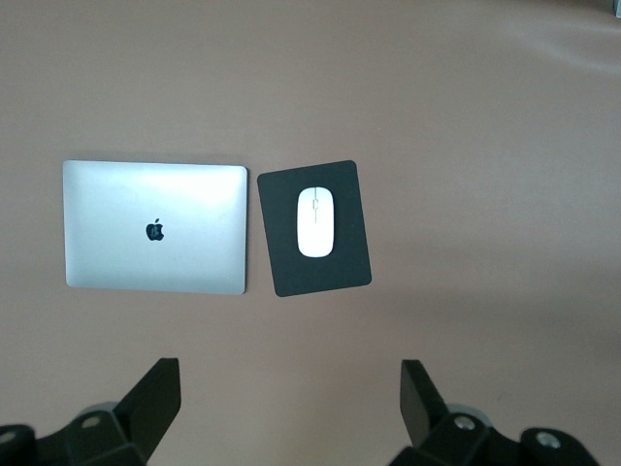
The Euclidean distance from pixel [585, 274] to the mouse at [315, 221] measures 46.5 cm.
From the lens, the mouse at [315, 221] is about 60.5 cm away.
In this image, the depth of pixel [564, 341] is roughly 64.2 cm.
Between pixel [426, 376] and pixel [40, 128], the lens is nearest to pixel [426, 376].
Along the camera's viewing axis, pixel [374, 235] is 62.6 cm out.
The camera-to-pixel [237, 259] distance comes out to 62.1 cm.
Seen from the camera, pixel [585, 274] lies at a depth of 63.0 cm.
